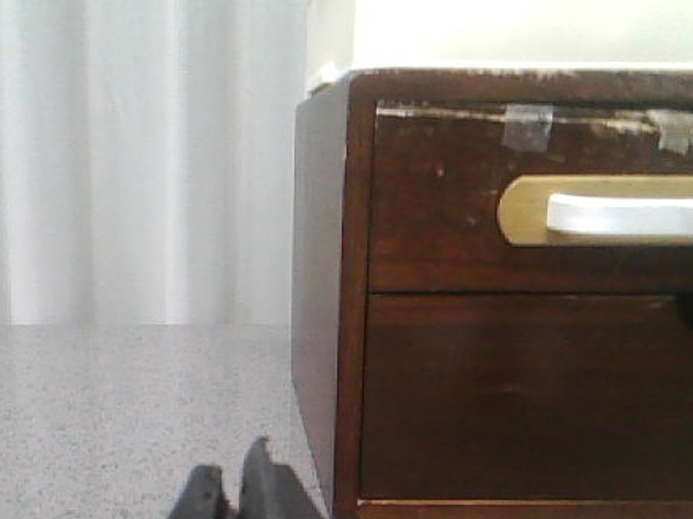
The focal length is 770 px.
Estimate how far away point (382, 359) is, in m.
0.36
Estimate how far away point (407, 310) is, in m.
0.35
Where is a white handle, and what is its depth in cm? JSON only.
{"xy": [586, 215], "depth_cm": 31.5}
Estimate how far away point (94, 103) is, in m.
0.73
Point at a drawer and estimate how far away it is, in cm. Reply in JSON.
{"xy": [513, 394], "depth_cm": 36.2}
